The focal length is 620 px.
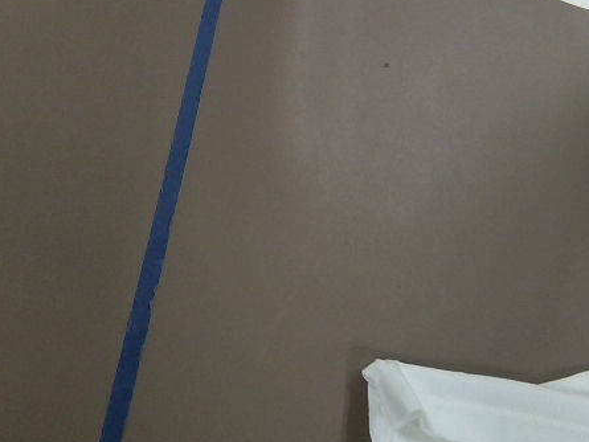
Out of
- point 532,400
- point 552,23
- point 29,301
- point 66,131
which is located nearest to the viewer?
point 29,301

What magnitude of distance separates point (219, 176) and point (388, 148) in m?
0.113

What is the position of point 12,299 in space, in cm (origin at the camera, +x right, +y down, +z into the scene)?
(-13.3, 3.7, 29.3)

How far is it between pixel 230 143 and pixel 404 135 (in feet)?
0.379

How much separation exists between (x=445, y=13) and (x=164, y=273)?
28.1 cm

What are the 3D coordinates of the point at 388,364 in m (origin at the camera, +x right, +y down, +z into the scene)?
(0.052, 0.080, 0.339)

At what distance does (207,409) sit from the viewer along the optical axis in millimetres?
302

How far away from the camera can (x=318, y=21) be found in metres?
0.408

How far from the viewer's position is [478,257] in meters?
0.383

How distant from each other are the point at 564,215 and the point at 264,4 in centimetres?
24.5

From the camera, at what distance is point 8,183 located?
12.24 inches

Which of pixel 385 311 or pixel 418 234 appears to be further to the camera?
pixel 418 234

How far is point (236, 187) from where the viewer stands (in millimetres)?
349

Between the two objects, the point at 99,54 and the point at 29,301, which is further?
the point at 99,54

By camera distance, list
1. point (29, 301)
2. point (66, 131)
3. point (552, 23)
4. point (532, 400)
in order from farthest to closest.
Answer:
point (552, 23), point (532, 400), point (66, 131), point (29, 301)

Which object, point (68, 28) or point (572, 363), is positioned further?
point (572, 363)

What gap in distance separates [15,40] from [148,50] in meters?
0.071

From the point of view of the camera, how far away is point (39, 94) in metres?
0.332

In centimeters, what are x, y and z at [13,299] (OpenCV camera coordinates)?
(-13.3, 3.7, 29.4)

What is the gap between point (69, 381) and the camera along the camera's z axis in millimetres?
288

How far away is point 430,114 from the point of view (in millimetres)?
411

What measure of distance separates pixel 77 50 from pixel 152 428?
20.8 centimetres

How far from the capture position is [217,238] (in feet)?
1.099
